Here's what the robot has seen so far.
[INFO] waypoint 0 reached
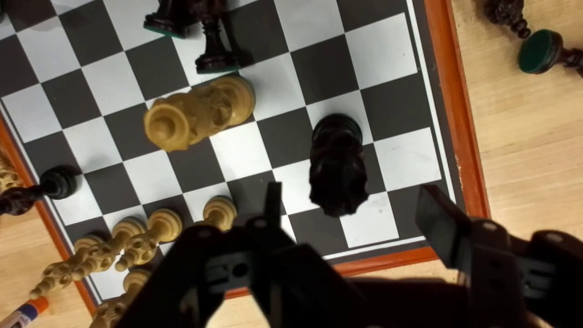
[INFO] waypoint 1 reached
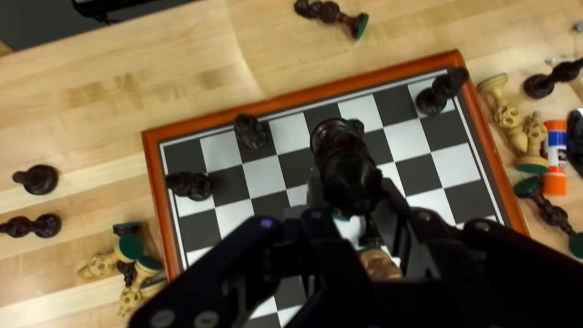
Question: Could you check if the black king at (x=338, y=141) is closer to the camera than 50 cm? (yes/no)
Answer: Yes.

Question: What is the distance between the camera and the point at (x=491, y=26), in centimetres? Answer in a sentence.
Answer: The distance between the lens and the point at (x=491, y=26) is 39.6 cm.

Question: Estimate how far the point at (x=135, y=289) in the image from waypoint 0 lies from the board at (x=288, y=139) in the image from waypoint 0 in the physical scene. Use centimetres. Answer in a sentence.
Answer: In the real scene, the board at (x=288, y=139) in the image from waypoint 0 and the point at (x=135, y=289) in the image from waypoint 0 are separated by 18.6 cm, point to point.

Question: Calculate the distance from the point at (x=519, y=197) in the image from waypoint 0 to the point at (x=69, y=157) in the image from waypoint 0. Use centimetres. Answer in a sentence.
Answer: The distance of the point at (x=519, y=197) in the image from waypoint 0 from the point at (x=69, y=157) in the image from waypoint 0 is about 36.7 cm.

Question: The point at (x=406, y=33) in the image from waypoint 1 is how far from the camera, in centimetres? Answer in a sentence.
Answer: The z-distance from the camera to the point at (x=406, y=33) in the image from waypoint 1 is 40.0 cm.

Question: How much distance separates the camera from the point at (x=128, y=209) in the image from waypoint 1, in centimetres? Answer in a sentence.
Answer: The point at (x=128, y=209) in the image from waypoint 1 is at a depth of 38.2 cm.

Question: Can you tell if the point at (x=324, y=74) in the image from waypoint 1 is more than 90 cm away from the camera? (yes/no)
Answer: No.

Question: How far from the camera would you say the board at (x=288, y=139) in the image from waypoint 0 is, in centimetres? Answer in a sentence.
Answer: The camera's distance to the board at (x=288, y=139) in the image from waypoint 0 comes out to 25.4 cm.

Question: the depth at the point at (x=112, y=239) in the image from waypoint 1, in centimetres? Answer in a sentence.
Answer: The point at (x=112, y=239) in the image from waypoint 1 sits 37.8 cm from the camera.

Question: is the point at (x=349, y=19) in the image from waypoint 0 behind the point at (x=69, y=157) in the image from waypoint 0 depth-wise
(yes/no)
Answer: No.

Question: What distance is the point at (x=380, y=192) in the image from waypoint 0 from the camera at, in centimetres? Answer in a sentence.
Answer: From where the picture was taken, the point at (x=380, y=192) in the image from waypoint 0 is about 25.6 cm away.

